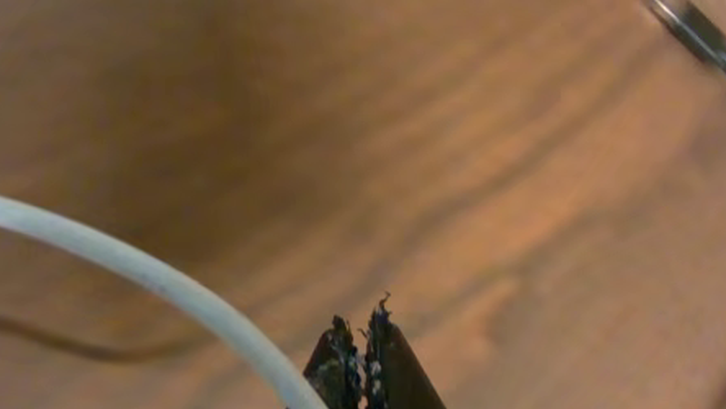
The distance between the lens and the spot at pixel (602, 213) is 0.210 m.
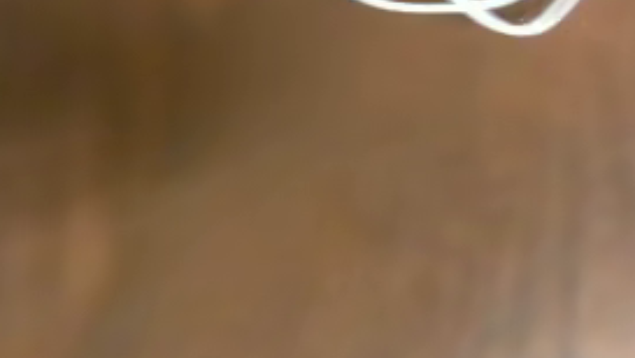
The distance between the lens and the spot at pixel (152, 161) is 0.276 m.
